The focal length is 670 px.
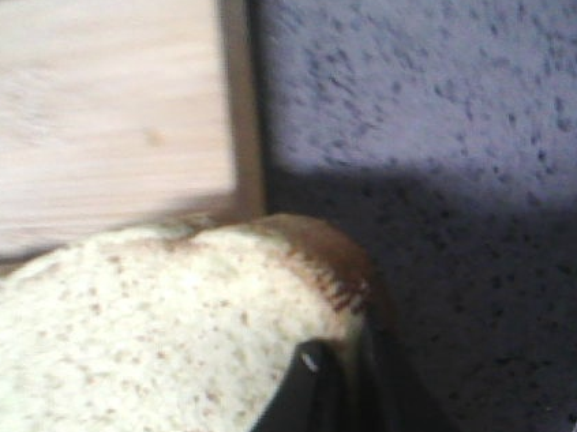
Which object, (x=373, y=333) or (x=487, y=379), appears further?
(x=487, y=379)

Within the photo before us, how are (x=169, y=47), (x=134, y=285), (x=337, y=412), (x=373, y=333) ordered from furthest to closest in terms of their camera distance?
(x=169, y=47) > (x=134, y=285) > (x=373, y=333) > (x=337, y=412)

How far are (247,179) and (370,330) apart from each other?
0.068m

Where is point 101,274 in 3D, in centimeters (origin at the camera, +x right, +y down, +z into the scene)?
(-4.0, 1.3, 14.9)

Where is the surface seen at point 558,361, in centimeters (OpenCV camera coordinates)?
(6.4, 3.5, 15.6)

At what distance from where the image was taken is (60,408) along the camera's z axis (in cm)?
15.8

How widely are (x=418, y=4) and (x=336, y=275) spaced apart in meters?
0.079

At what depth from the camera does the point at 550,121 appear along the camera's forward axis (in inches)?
6.04

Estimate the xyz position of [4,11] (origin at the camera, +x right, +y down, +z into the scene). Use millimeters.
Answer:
(-77, -56, 191)

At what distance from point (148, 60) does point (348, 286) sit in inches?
3.45

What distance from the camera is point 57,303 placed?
15.6cm

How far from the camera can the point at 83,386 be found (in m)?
0.154

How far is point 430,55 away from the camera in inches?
6.42

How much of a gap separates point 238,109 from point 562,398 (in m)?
0.105

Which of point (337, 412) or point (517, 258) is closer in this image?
point (337, 412)

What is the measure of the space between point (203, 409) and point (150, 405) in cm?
1.4

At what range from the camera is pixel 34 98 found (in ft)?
0.622

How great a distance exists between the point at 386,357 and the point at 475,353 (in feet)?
0.227

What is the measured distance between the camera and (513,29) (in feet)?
0.509

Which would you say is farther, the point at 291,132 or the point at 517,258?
the point at 291,132

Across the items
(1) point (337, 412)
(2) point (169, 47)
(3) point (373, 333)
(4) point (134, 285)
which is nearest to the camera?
(1) point (337, 412)

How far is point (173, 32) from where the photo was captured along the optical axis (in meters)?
0.170

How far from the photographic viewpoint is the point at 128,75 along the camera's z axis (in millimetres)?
177
